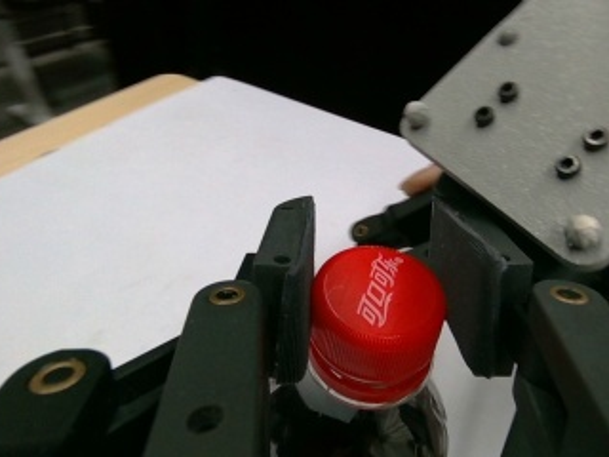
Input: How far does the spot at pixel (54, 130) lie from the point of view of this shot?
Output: 19.8 in
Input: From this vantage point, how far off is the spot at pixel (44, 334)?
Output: 11.9 in
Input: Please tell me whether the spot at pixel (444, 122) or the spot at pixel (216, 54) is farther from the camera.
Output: the spot at pixel (216, 54)
